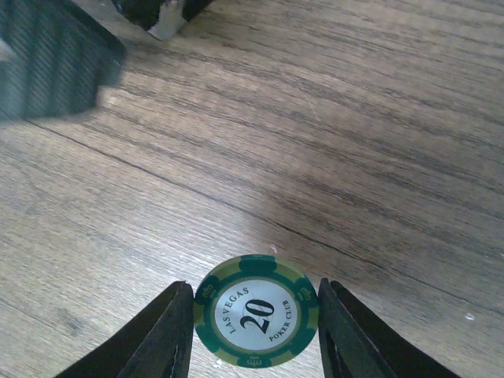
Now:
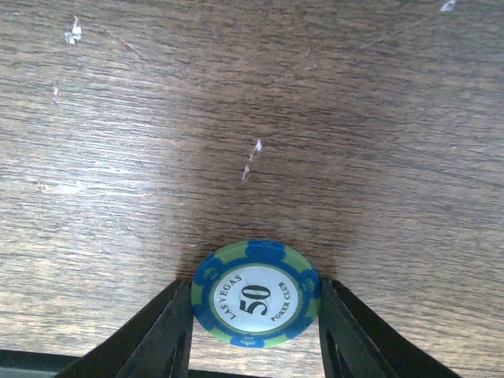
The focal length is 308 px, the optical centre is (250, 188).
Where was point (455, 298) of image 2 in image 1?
out of view
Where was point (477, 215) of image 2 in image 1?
out of view
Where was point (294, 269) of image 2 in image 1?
moved
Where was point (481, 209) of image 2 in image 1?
out of view
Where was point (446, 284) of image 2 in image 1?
out of view
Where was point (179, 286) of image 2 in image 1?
on the gripper
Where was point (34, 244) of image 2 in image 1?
out of view
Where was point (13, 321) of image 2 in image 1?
out of view
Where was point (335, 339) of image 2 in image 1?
on the gripper
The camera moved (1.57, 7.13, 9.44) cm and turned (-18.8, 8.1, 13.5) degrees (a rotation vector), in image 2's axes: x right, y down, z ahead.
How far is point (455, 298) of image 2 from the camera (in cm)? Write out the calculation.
Match in image 1: out of view, so can't triangulate
Depth by eye ≈ 9.6 cm
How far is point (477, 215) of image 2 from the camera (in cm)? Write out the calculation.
Match in image 1: out of view, so can't triangulate
Depth by eye ≈ 8.5 cm
